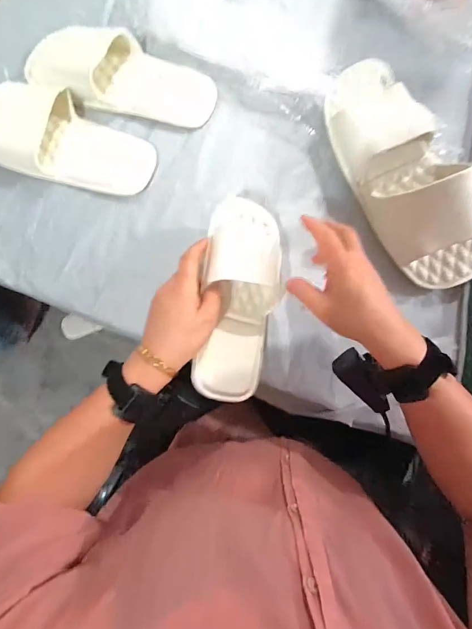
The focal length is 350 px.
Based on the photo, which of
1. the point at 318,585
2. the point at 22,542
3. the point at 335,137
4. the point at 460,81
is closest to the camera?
the point at 318,585

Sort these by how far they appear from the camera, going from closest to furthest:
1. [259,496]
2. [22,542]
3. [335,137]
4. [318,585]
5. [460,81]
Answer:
[318,585] → [22,542] → [259,496] → [335,137] → [460,81]

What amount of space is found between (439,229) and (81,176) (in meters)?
0.47

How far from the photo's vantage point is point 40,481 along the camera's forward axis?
0.34m

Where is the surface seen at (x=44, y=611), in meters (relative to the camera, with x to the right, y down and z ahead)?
(-0.121, 0.187, 0.230)

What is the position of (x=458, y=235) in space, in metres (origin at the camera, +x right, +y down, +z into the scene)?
(0.263, -0.095, 0.415)

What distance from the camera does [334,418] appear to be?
0.46m

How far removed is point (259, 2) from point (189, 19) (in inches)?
4.74

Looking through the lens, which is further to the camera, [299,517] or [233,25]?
[233,25]

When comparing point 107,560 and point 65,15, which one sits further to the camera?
point 65,15

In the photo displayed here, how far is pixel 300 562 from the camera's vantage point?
0.28 metres

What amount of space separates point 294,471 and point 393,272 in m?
0.28

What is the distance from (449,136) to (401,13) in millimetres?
221

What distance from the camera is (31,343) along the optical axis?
108.2 cm

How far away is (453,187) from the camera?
39.5 cm

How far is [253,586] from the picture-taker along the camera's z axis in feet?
0.83

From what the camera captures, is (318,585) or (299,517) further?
(299,517)

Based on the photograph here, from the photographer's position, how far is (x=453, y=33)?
51.7cm

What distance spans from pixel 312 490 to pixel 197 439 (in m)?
0.18

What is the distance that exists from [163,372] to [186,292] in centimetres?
8.5

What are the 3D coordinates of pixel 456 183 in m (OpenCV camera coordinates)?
(0.249, -0.148, 0.393)

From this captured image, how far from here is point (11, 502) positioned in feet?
1.09

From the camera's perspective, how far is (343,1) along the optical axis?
1.751 ft
